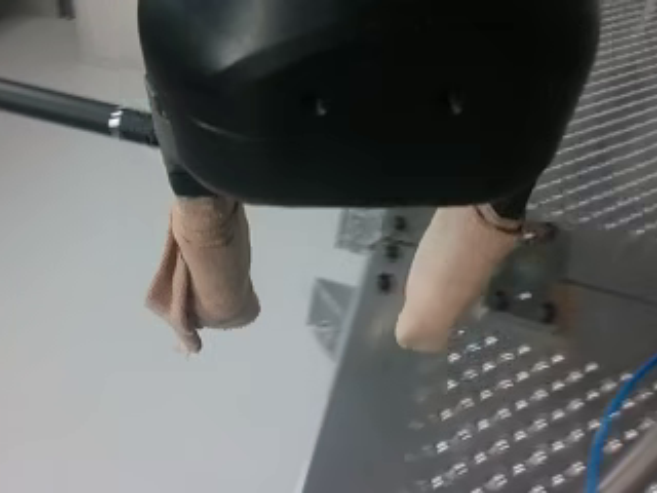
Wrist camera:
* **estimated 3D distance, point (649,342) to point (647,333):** 0.7 cm.
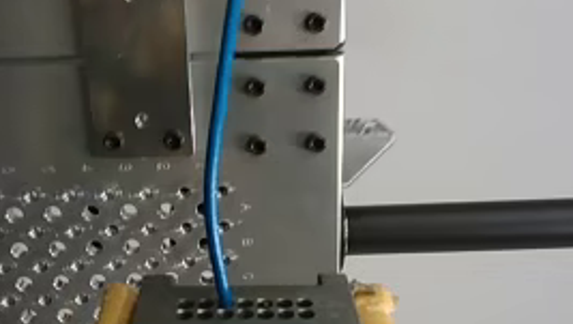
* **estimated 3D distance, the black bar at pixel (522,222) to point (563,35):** 10.4 cm.
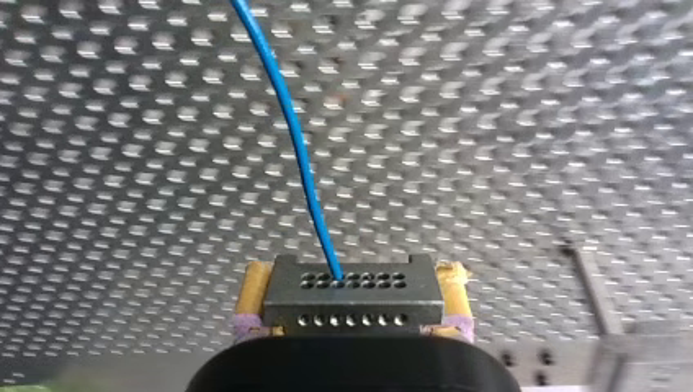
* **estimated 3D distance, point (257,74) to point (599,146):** 17.1 cm.
